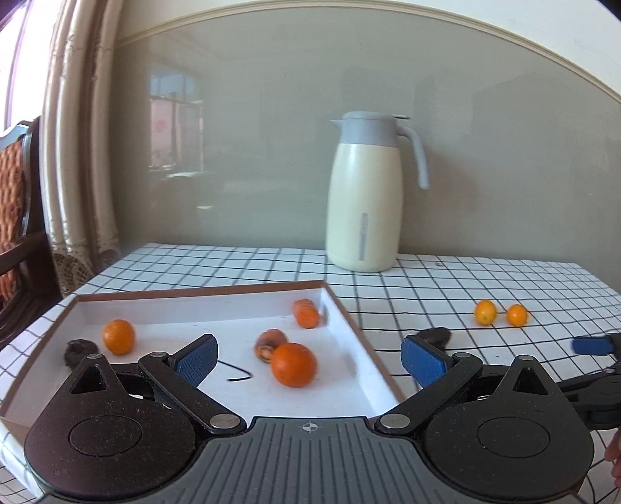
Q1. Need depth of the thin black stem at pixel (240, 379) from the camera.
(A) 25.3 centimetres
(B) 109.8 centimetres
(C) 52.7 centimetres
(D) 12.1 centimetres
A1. A

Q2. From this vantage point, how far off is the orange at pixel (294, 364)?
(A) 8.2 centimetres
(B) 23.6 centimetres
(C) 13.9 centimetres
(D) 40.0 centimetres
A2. B

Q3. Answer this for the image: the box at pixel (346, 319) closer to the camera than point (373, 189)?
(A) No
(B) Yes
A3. B

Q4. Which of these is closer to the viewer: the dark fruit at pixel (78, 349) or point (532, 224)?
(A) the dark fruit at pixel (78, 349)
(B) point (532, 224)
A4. A

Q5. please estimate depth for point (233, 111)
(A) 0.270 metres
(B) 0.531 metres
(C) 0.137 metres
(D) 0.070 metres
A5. B

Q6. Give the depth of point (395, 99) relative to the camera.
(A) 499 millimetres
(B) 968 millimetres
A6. A

